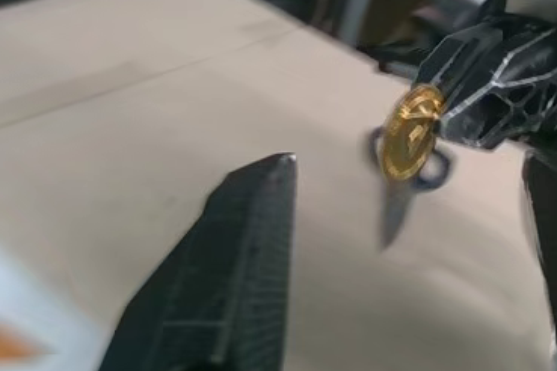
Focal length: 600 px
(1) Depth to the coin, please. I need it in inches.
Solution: 4.7 inches.
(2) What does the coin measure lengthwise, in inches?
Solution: My estimate is 0.8 inches.
